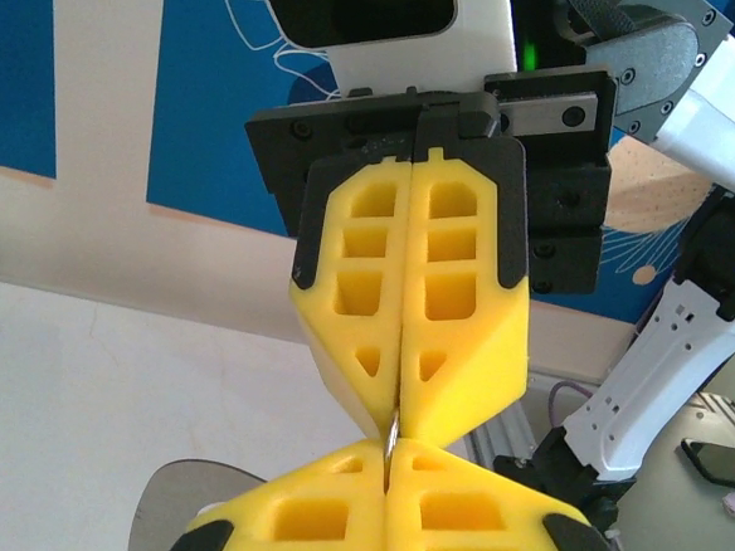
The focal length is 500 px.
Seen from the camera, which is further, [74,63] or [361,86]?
[74,63]

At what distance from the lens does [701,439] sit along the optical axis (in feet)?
2.60

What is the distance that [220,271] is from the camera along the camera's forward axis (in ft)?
2.36

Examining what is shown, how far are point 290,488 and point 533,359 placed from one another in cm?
81.6

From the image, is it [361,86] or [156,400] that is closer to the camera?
[361,86]

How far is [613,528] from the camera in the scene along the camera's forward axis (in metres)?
0.59

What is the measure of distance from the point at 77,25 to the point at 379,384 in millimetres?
636

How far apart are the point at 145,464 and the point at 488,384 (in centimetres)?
49.1

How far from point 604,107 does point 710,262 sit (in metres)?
0.32

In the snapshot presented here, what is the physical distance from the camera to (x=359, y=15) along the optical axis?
114 mm

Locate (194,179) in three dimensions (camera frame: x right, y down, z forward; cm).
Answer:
(-22.4, -12.5, 64.8)

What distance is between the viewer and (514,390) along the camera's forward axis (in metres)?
0.10

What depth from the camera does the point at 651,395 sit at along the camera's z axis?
42.1cm

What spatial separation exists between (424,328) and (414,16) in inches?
2.89

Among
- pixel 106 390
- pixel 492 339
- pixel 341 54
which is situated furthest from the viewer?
pixel 106 390

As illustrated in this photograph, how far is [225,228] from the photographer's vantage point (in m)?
0.69

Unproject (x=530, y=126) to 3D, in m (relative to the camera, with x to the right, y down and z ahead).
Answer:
(0.045, -0.041, 0.134)

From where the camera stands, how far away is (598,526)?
46.8 cm

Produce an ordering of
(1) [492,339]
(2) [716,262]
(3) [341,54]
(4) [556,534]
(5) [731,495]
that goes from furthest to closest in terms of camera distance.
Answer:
(5) [731,495] → (2) [716,262] → (3) [341,54] → (1) [492,339] → (4) [556,534]

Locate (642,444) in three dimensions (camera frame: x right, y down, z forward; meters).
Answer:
(0.253, 0.156, 0.444)

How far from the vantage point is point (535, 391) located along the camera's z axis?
781 millimetres

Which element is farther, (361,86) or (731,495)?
(731,495)

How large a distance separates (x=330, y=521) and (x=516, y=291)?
52 millimetres
